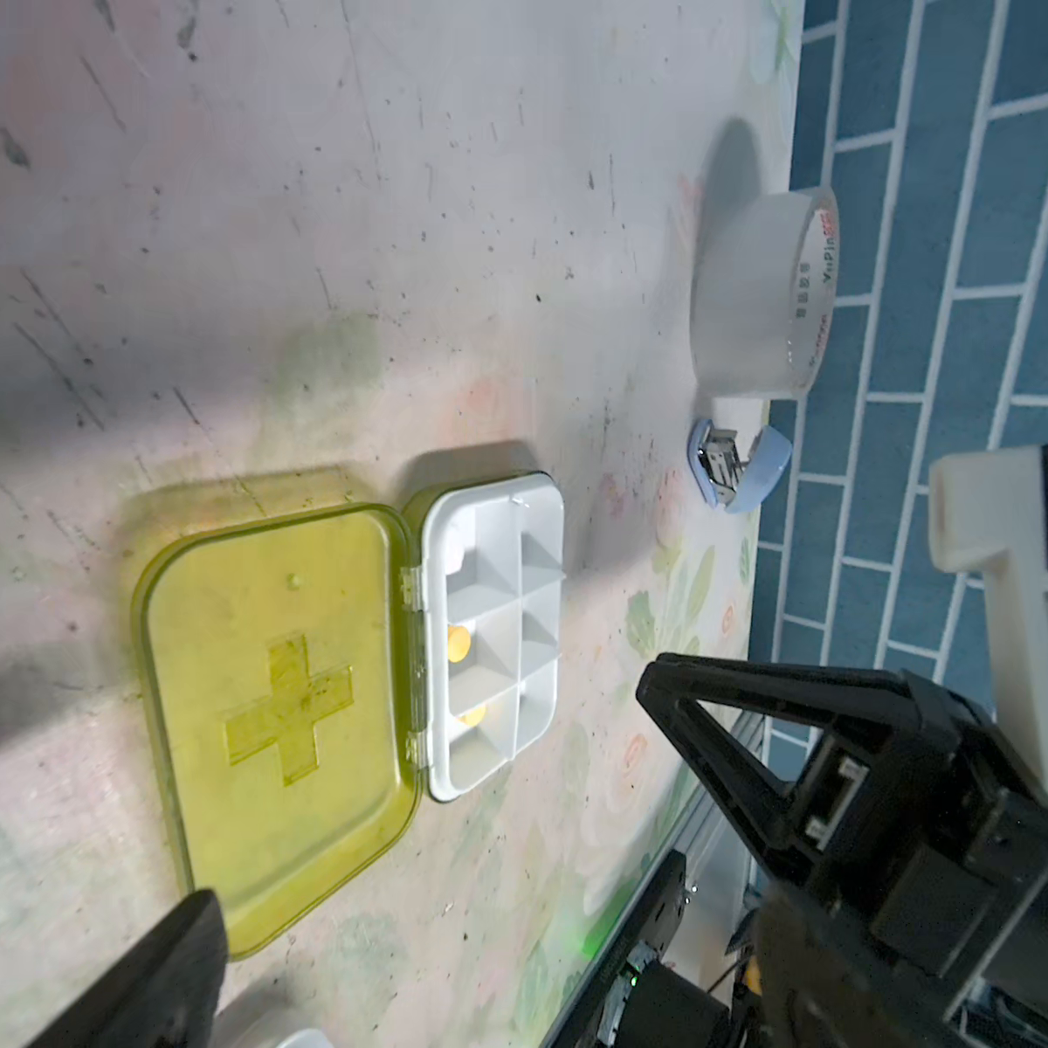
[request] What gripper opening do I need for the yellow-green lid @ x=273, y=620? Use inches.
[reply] approximately 2.9 inches
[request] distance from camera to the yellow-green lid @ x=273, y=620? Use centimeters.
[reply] approximately 14.4 centimeters
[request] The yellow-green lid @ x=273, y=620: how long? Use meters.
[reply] approximately 0.105 meters
